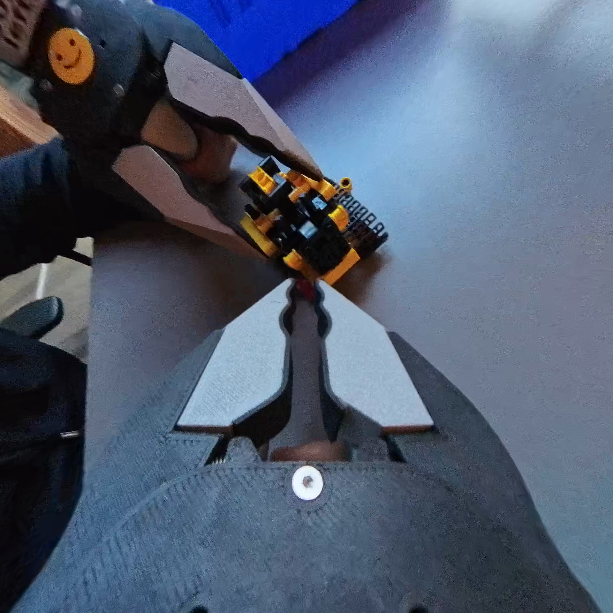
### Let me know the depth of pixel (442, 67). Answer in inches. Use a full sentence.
Pixel (442, 67) lies at roughly 7.8 in from the camera.

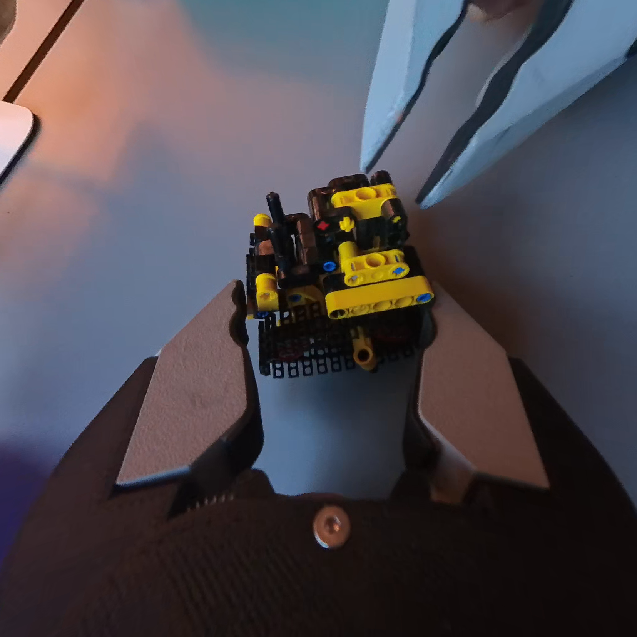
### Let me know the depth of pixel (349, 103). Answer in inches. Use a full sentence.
Pixel (349, 103) lies at roughly 7.6 in from the camera.

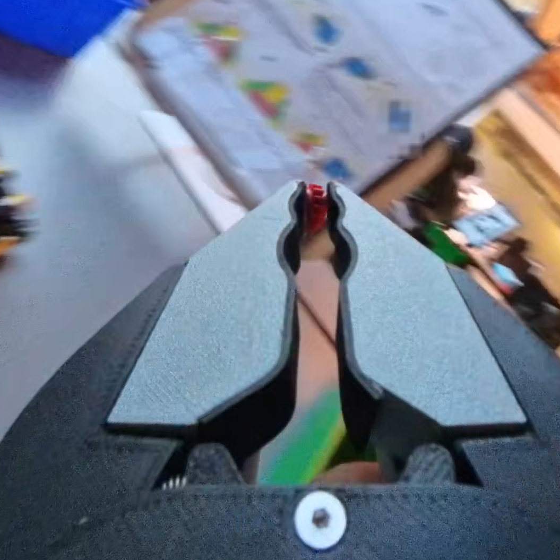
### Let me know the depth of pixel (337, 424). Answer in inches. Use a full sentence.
Pixel (337, 424) lies at roughly 16.8 in from the camera.

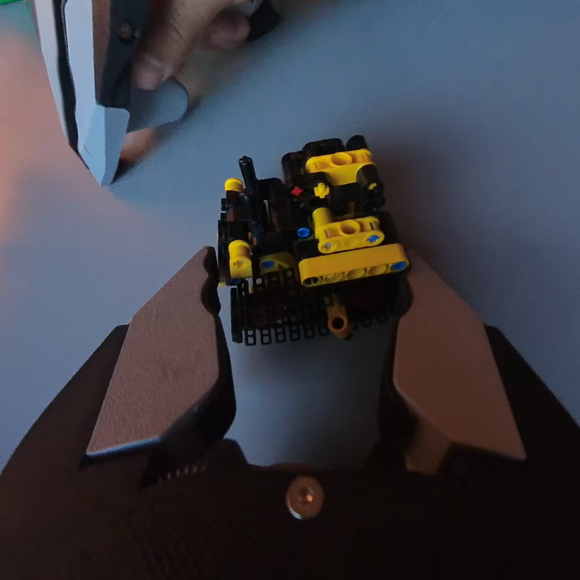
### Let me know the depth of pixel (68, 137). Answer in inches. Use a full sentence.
Pixel (68, 137) lies at roughly 7.5 in from the camera.

